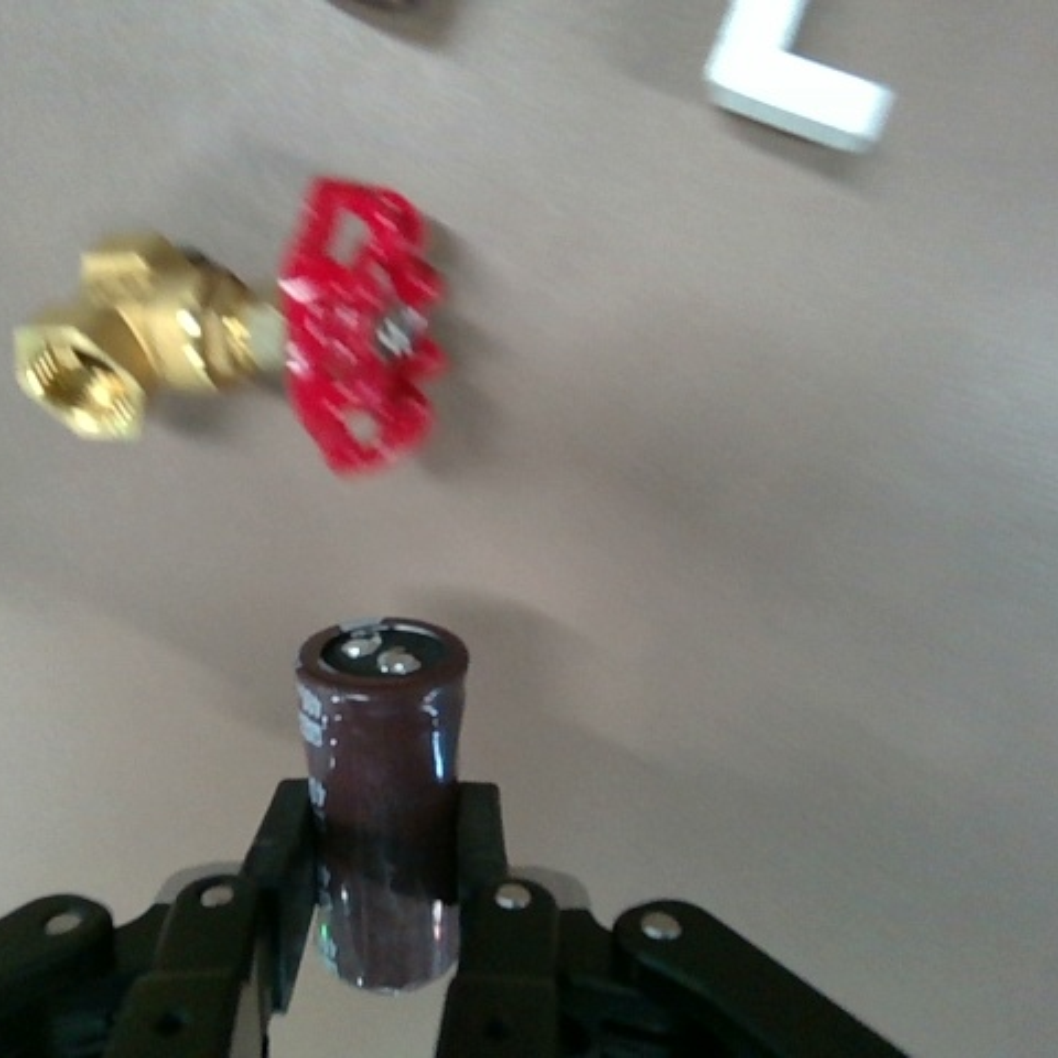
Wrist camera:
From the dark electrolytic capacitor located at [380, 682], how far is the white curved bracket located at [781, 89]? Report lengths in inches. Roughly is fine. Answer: around 4 inches
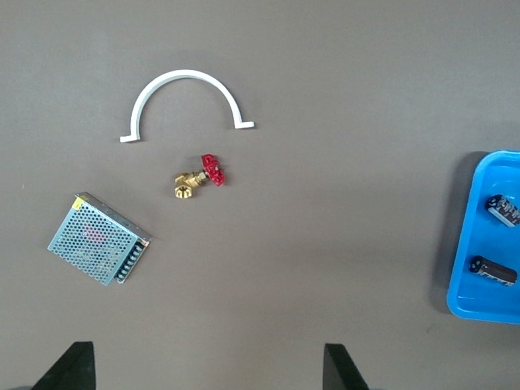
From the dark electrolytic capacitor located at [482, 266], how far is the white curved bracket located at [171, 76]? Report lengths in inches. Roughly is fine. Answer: around 22 inches
